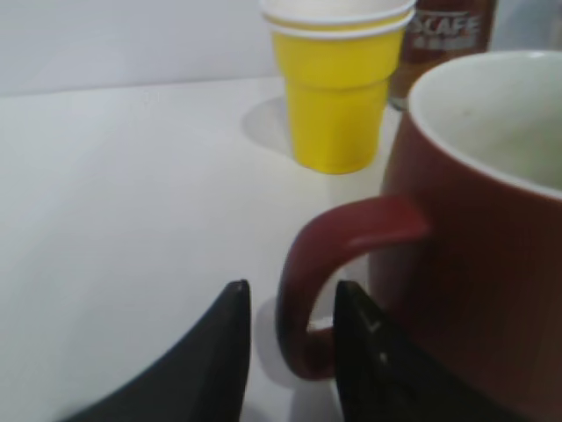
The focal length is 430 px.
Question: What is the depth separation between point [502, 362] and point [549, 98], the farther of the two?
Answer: 3.6 cm

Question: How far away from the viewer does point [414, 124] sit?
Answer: 11.0 cm

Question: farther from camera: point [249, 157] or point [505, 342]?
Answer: Point [249, 157]

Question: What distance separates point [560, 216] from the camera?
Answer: 8.3 cm

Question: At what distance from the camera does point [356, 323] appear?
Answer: 9.2 cm

